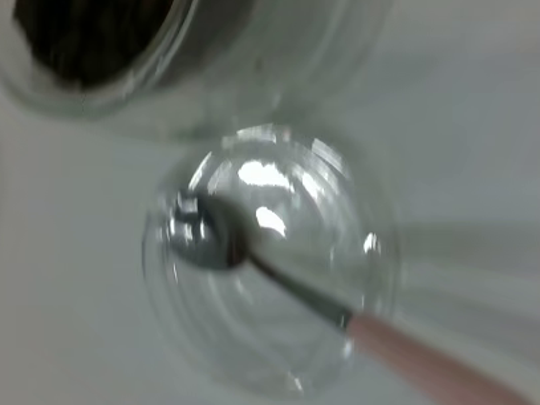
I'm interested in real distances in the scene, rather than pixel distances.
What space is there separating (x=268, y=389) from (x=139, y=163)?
0.310 ft

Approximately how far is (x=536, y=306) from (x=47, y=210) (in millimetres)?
196

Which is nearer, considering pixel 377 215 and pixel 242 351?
pixel 377 215

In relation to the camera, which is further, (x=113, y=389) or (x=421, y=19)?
(x=113, y=389)

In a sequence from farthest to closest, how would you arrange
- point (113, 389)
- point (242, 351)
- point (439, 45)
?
1. point (113, 389)
2. point (242, 351)
3. point (439, 45)

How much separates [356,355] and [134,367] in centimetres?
9.9

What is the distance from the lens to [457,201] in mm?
235

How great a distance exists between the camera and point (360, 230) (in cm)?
25.2

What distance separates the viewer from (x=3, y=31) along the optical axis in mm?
226

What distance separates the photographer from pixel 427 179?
23.9 cm

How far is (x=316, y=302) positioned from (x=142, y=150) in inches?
3.42

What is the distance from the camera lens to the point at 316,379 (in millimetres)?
268

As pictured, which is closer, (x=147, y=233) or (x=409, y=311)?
(x=409, y=311)

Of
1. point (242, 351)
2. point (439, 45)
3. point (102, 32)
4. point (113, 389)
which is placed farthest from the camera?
point (113, 389)

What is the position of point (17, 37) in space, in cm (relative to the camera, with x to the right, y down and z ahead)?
(-6.8, -4.4, 22.2)

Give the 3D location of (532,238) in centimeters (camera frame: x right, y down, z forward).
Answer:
(7.3, 1.0, 22.4)

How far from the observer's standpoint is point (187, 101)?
0.927 feet

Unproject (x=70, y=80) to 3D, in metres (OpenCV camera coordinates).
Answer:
(-0.052, -0.032, 0.213)

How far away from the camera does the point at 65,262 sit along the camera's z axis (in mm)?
326

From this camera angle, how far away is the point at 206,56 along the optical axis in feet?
0.887

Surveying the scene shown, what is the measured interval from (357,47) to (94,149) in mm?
115

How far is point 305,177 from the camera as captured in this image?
26.1 centimetres
